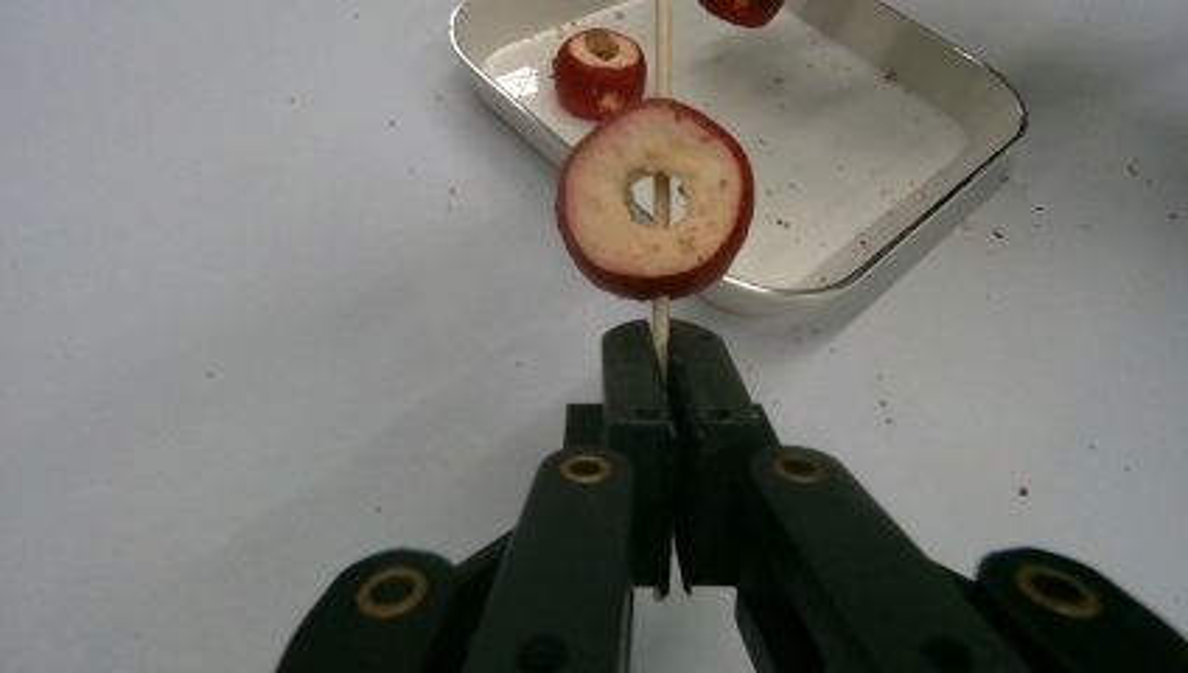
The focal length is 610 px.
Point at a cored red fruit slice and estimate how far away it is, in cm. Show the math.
Position in the image: (645, 259)
Edge pixels: (585, 274), (728, 132)
Apparent size = √((728 - 585)² + (274 - 132)²) = 202 px
True size ≈ 2.8 cm
Depth = focal length × true size / apparent size = 610 × 2.8 / 202 = 8.5 cm
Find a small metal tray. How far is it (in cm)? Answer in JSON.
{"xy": [875, 119], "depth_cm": 21.2}
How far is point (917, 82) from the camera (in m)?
0.223
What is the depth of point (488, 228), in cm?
16.8
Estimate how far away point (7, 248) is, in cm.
14.8
